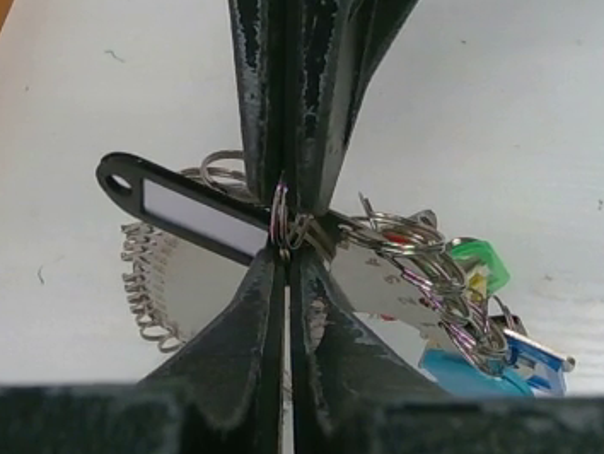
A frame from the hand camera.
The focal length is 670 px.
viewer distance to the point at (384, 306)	17.1 centimetres
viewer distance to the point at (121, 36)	39.0 centimetres
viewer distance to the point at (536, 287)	27.4 centimetres
